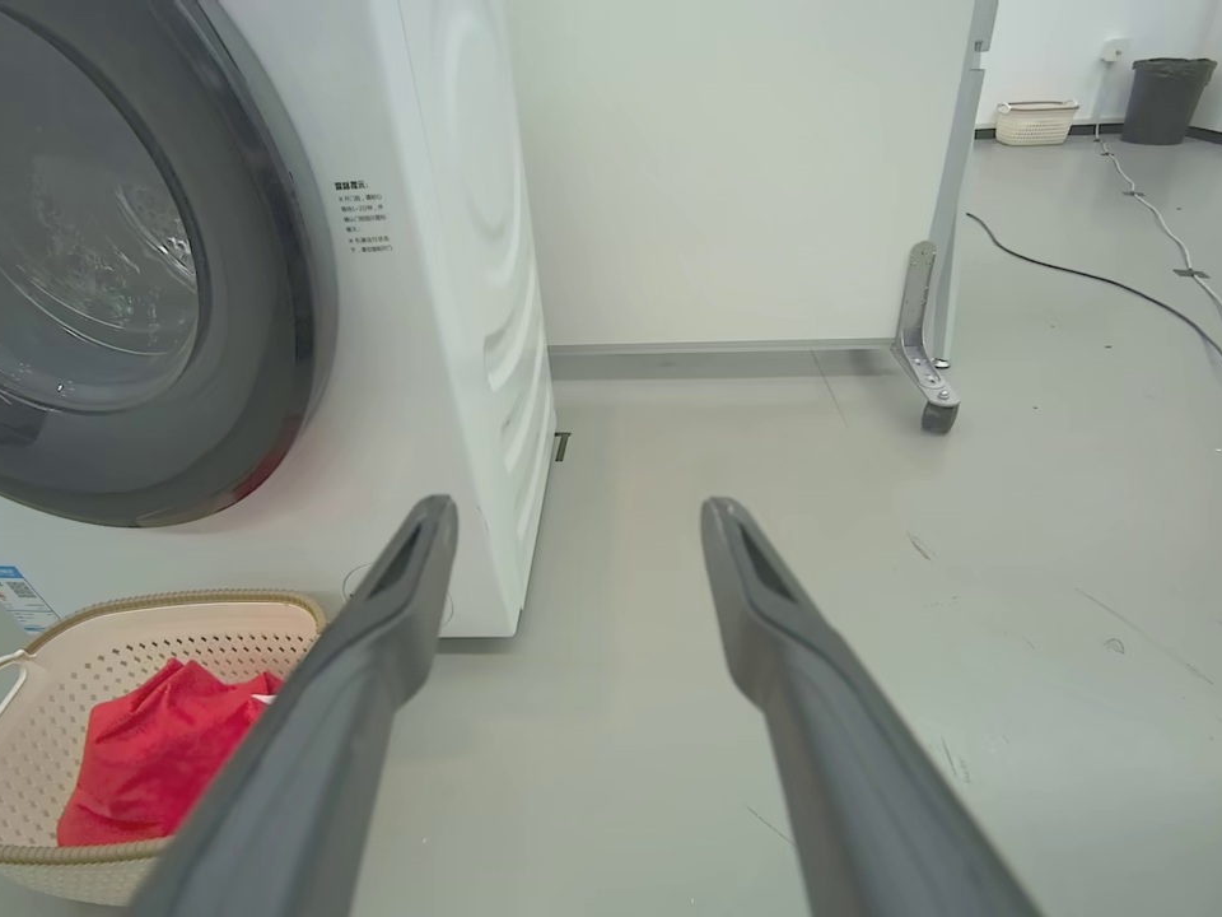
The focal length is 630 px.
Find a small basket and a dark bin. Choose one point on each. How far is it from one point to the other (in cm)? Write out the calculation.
Small basket: at (1036, 121), depth: about 226.9 cm
Dark bin: at (1165, 82), depth: about 207.1 cm
Difference in the image plane: about 35.5 cm
Depth difference = 226.9 - 207.1 = 19.8 cm
Distance = sqrt(difference in the image plane^2 + depth difference^2) = sqrt(35.5^2 + 19.8^2) = 40.6 cm
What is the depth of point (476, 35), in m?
0.553
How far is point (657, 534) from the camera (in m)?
0.775
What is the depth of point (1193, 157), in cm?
202.4
